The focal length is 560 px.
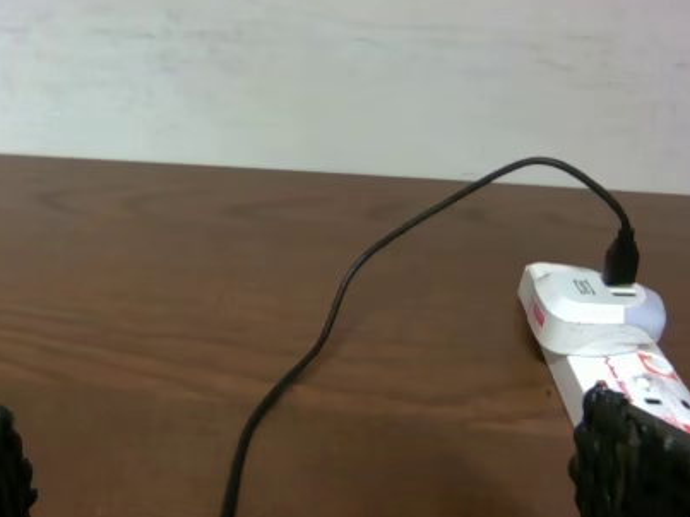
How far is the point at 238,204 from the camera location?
1.788ft

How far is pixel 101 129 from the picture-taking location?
607 mm

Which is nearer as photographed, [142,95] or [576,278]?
[576,278]

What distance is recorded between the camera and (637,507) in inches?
3.09

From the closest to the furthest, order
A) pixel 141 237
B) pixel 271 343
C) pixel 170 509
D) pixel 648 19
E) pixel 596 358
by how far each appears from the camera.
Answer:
pixel 170 509 < pixel 596 358 < pixel 271 343 < pixel 141 237 < pixel 648 19

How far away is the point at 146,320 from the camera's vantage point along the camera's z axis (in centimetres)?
38.1

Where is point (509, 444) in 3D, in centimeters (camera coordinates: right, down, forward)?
(8.9, 10.2, 31.6)

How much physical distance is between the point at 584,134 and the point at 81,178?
0.53 meters

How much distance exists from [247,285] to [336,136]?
0.24 m

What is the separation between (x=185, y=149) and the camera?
0.62m

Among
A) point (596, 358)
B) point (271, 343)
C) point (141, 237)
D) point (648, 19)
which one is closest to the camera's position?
point (596, 358)

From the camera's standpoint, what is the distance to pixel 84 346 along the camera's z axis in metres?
0.35

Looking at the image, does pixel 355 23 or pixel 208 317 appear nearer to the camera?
pixel 208 317

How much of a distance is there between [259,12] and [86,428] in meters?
0.42

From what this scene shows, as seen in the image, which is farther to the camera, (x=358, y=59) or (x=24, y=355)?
(x=358, y=59)

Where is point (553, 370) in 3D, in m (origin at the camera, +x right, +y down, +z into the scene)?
(0.129, 0.070, 0.363)

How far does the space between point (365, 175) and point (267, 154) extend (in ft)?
0.37

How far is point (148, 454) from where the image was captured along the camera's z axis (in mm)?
288

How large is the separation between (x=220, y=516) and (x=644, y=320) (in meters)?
0.26

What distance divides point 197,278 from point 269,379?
128 millimetres

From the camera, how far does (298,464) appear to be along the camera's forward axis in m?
0.29

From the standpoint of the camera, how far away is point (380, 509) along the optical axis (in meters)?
0.27

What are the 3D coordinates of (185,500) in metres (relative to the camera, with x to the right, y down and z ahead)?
(-0.079, 0.120, 0.267)
